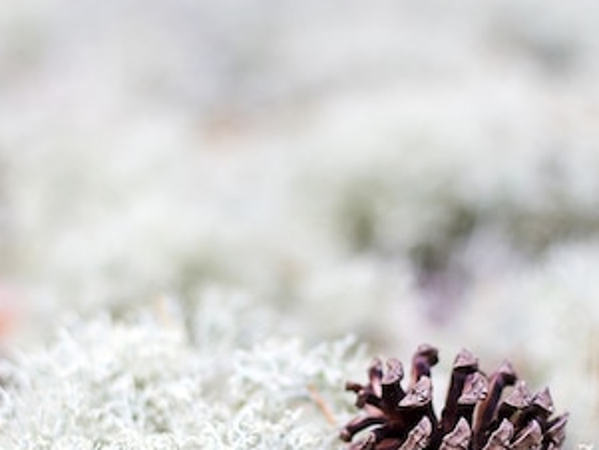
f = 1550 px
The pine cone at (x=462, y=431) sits 29.5 centimeters from the camera.
